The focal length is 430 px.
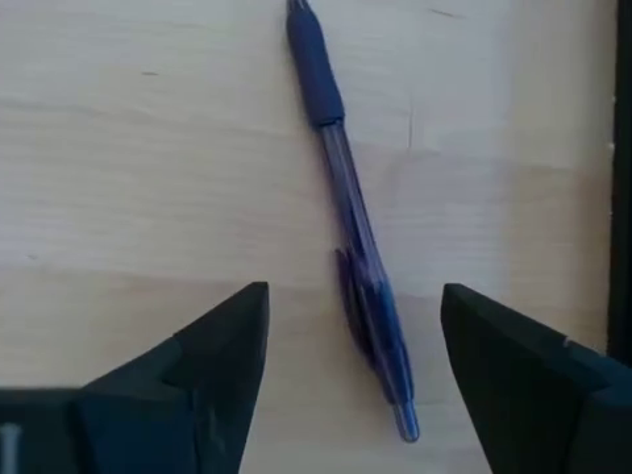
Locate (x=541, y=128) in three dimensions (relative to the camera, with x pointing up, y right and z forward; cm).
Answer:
(3.9, 8.1, 15.1)

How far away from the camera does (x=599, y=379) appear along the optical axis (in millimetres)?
62

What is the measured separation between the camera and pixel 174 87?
13.5 cm

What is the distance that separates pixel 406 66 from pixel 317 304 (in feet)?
0.285

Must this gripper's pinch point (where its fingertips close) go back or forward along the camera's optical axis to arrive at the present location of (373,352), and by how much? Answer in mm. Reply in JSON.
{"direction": "forward", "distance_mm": 21}

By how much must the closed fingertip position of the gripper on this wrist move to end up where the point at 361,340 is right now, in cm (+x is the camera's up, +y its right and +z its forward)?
(-1.4, 0.3, 2.3)

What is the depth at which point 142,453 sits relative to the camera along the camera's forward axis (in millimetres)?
43

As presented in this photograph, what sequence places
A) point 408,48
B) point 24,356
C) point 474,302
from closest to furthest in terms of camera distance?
point 474,302, point 24,356, point 408,48

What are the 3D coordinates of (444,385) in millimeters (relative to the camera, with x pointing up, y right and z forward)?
(-48, 42, 138)

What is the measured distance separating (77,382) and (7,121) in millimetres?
81

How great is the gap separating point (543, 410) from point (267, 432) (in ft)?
0.282

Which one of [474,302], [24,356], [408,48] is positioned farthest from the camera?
[408,48]

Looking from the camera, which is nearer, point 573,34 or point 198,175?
point 198,175

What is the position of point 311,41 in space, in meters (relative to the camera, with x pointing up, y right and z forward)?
(0.061, -0.001, 0.132)

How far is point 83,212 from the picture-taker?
0.128 m

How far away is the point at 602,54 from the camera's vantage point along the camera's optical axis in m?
0.157

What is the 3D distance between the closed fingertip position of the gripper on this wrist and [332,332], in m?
0.029

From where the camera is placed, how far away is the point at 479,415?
0.088 metres

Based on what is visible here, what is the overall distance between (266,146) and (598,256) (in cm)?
12.2

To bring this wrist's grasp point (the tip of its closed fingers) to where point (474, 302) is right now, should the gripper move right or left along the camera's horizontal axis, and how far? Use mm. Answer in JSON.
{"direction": "right", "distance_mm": 25}

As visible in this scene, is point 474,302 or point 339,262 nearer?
point 474,302

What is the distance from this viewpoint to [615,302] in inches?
5.71

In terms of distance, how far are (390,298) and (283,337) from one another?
35 millimetres

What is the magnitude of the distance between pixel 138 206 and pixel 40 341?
4.8cm

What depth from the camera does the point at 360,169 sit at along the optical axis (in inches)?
5.54

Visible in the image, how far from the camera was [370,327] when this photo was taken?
0.129m

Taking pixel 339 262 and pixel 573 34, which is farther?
pixel 573 34
